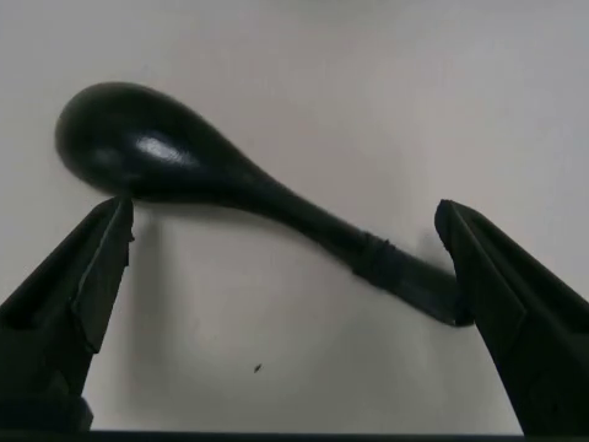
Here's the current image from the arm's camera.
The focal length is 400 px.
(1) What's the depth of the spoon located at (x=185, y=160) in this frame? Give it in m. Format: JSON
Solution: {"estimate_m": 0.139}
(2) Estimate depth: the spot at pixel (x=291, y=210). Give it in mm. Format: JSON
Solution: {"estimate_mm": 149}
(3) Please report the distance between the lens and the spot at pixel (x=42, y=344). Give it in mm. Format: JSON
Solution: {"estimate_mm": 68}
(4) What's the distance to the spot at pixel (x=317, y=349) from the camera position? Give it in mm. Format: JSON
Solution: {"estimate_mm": 162}
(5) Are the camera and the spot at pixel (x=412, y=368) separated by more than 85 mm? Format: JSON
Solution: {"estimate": true}
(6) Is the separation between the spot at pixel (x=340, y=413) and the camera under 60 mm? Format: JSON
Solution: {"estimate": false}
